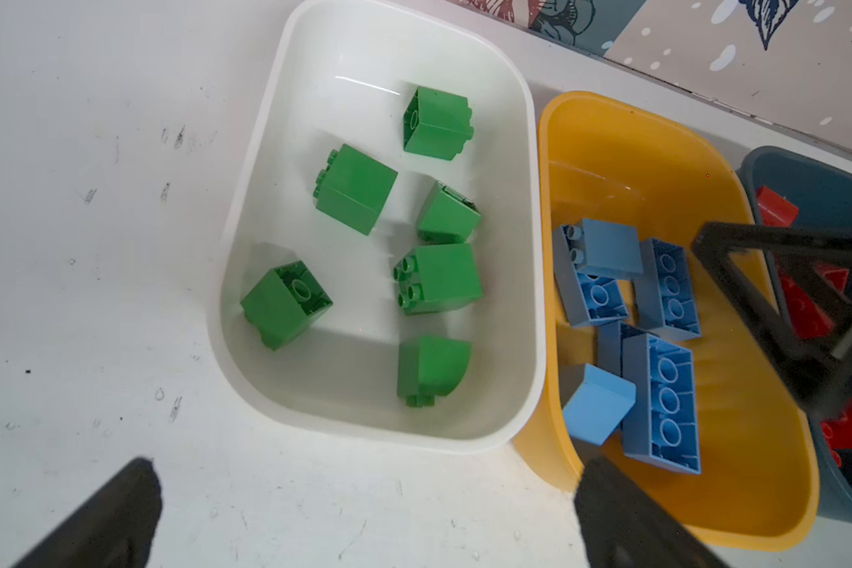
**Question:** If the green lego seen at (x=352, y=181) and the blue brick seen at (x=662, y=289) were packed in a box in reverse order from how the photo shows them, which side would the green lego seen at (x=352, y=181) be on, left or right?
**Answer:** right

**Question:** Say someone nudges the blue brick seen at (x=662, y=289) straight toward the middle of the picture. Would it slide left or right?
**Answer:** left

